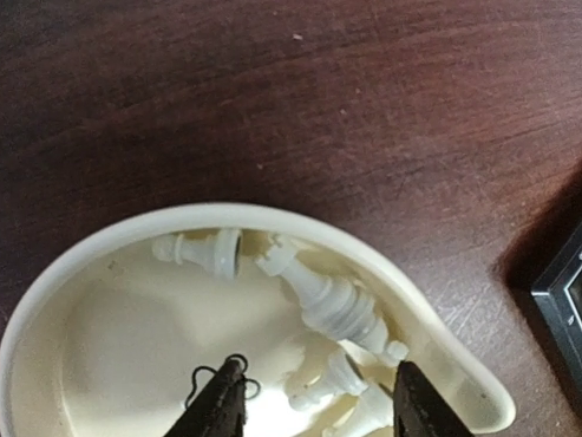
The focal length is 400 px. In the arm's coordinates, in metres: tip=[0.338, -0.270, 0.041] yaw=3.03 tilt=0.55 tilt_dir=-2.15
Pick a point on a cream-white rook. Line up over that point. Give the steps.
Cream-white rook: pixel (338, 310)
Where the gripper would land: (302, 351)
Error right in the image ≈ 0.008 m
Error up in the image ≈ 0.016 m
Image right, in the arm's axes = (cos(yaw), sin(yaw)) = (cos(3.03), sin(3.03)) = (-0.994, 0.111)
Image up, in the arm's axes = (-sin(yaw), cos(yaw)) = (-0.111, -0.994)
Move = error right × image right + error up × image up = 0.008 × (-0.994, 0.111) + 0.016 × (-0.111, -0.994) = (-0.010, -0.015) m
New position = tip + move = (0.338, -0.270) + (-0.010, -0.015) = (0.328, -0.285) m
Length of the move = √((-0.010)² + (-0.015)²) = 0.018 m
Lined up to begin with (within 0.02 m)? 0.018 < 0.02, so yes
